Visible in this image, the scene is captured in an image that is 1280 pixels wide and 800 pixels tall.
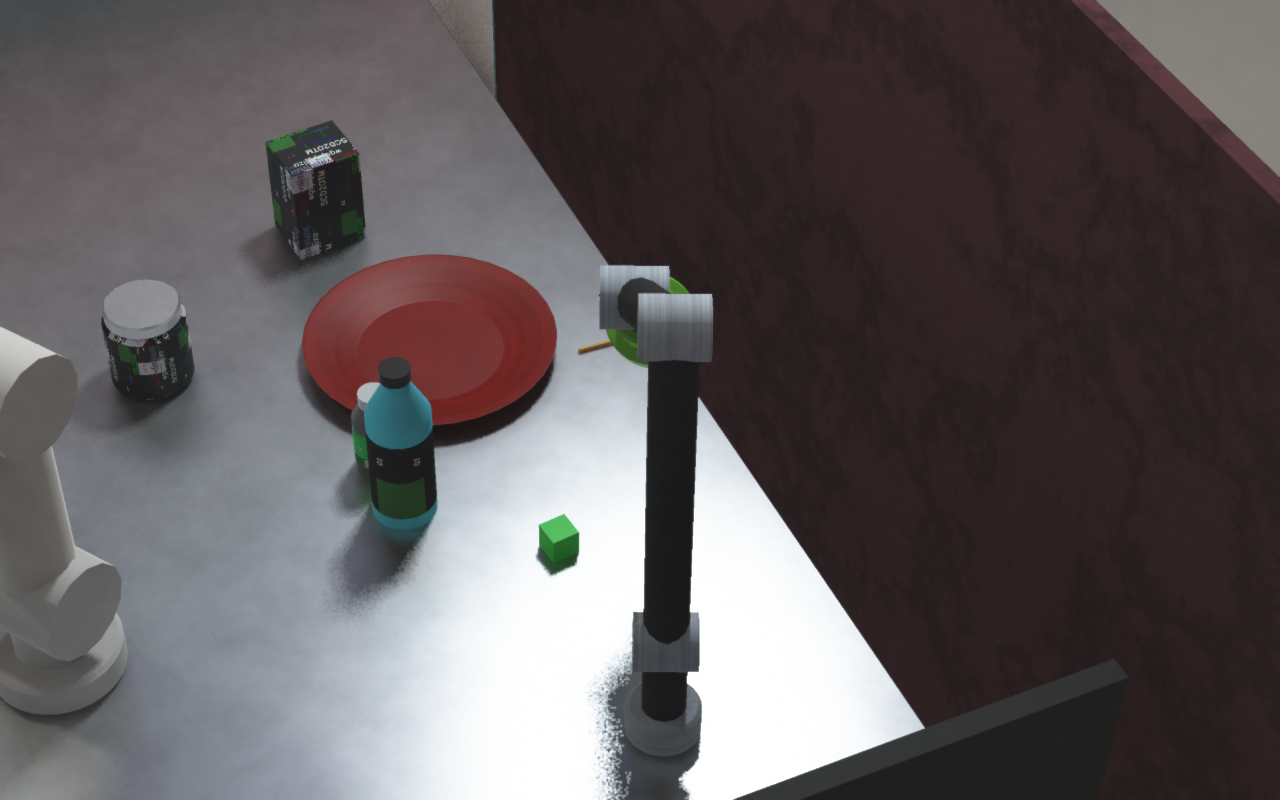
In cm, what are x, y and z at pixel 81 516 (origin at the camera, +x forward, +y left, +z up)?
(229.6, 54.4, -11.3)

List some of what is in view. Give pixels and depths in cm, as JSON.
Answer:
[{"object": "plate", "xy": [437, 326], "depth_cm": 249.8}, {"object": "block", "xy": [559, 538], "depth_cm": 224.6}]

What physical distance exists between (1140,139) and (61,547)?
3.220ft

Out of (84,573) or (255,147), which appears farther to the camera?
(255,147)

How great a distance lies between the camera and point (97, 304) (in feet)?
8.271

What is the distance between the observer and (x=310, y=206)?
8.323 feet

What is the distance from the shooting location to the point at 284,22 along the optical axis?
2903 mm

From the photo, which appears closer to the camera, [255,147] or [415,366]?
[415,366]

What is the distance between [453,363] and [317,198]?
24.8 centimetres

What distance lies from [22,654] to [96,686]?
7.1 cm

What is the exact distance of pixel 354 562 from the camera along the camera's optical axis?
2.258m

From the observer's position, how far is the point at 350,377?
7.976 ft

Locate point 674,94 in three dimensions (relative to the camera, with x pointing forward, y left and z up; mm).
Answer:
(2942, -43, 381)

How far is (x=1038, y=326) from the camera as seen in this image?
2.238 meters

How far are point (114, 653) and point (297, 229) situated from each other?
598mm

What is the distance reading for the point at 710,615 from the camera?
2.216 metres

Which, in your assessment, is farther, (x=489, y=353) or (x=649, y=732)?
(x=489, y=353)

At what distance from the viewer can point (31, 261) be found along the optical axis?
2.570 m
